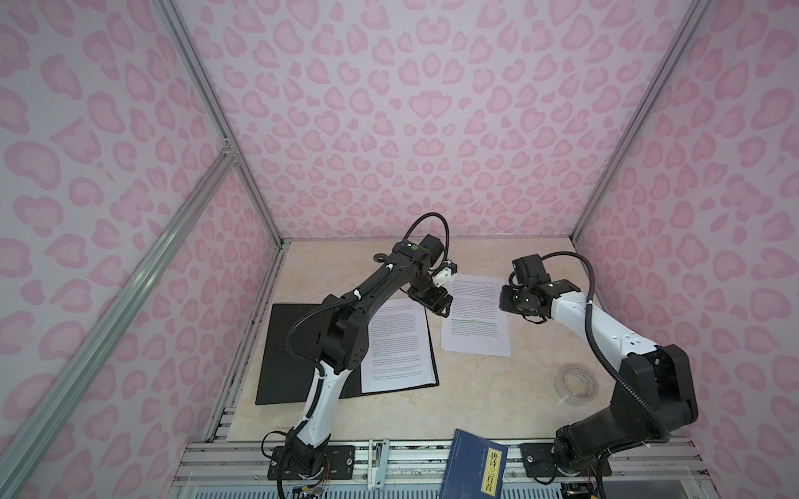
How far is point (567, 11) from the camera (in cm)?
73.5
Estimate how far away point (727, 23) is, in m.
0.669
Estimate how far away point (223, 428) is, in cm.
81.7
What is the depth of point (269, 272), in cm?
117.7
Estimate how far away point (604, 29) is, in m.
0.756
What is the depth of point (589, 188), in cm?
110.0
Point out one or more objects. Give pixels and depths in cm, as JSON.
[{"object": "aluminium diagonal frame bar", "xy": [95, 346], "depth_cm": 51.9}, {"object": "clear tape roll", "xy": [569, 389], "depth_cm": 82.5}]
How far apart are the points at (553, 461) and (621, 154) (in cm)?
90.1
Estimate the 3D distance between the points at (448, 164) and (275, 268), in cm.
73.7
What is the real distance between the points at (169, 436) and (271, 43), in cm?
96.8
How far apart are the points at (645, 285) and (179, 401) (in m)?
1.301
